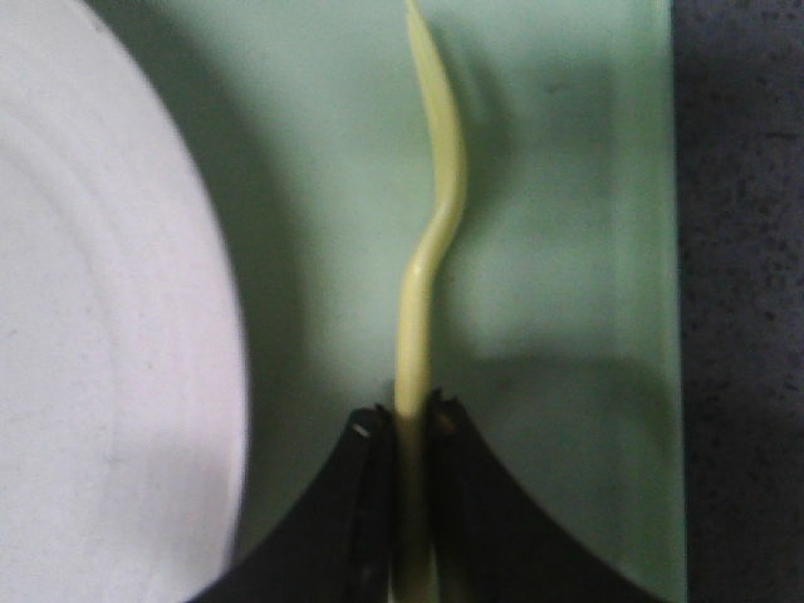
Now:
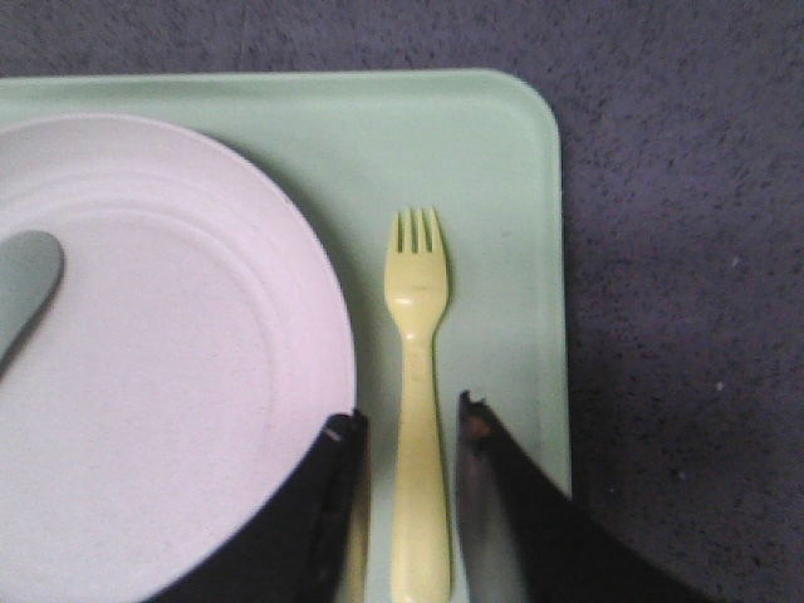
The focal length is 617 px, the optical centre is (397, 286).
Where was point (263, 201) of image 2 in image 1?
[58, 21]
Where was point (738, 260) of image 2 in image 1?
out of view
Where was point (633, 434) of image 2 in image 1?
[791, 461]
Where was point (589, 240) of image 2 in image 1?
[715, 94]
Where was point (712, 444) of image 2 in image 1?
out of view
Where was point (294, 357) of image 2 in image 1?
[158, 333]
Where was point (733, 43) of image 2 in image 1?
out of view
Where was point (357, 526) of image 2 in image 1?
on the gripper
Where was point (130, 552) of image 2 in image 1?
out of view
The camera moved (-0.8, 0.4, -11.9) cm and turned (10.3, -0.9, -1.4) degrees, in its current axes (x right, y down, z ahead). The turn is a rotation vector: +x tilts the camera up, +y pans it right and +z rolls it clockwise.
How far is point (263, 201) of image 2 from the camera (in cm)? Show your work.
Match in image 1: (58, 21)
Lens distortion: small
With the camera's turn undone = (58, 21) rotated by (-10.3, 0.9, 1.4) degrees = (94, 138)
Disparity in x = 94 − 263 = -169 px
Pixels from centre = 94 − 397 = -303 px
Depth = (focal length × move right − pixels from centre × move ahead) ÷ disparity = (617 × (-0.8) − (-303) × (-11.9)) ÷ (-169) = (-493.6 − 3605.7) ÷ (-169) = -4099.3 ÷ (-169) = 24.3 cm
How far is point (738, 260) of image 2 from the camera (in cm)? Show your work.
Match in image 1: out of view, so can't triangulate
Depth ≈ 25.2 cm
